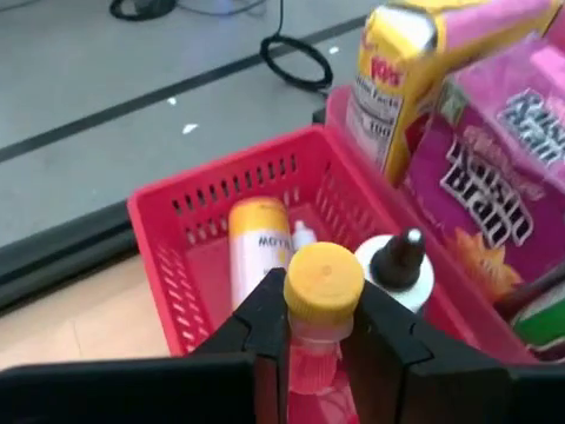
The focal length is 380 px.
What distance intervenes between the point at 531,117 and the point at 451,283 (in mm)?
70

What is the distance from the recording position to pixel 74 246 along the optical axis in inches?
8.52

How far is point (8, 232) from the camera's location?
3.869 ft

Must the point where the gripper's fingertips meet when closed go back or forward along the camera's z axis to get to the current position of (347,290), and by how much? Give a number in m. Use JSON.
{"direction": "back", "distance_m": 0.031}

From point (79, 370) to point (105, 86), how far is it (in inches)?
67.38

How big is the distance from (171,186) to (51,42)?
1.914m

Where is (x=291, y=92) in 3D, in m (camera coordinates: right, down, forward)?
(0.033, -0.457, 1.465)

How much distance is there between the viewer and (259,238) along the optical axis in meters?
0.196

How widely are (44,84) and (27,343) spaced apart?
1.674 m

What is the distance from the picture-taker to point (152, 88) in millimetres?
1497

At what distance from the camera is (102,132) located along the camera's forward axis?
1.386 metres

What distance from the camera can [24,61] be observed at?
1.609 m

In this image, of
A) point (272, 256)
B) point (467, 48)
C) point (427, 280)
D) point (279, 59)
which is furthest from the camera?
point (279, 59)

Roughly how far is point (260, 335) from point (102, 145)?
1458mm

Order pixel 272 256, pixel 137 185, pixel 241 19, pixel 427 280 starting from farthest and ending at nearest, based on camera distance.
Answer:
pixel 241 19 > pixel 137 185 > pixel 272 256 > pixel 427 280

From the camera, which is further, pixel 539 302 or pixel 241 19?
pixel 241 19

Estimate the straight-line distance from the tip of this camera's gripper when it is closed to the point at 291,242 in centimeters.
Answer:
10.1

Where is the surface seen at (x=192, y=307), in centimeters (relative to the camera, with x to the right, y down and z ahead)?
(-4.6, 4.9, 19.3)

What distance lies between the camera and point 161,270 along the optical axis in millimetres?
175

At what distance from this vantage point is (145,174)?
4.196 feet

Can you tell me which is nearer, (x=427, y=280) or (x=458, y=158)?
(x=427, y=280)

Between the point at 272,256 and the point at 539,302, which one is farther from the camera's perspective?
the point at 272,256

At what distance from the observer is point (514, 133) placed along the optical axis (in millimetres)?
122

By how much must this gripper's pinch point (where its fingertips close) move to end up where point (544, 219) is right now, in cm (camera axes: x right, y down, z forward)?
(7.6, -1.8, 1.4)

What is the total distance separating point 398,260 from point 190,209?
0.431 ft

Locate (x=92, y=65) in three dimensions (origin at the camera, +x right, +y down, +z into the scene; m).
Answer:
(-0.796, -0.613, 1.581)

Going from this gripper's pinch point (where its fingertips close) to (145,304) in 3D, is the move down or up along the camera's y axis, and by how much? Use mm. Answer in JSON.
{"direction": "down", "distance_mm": 33}
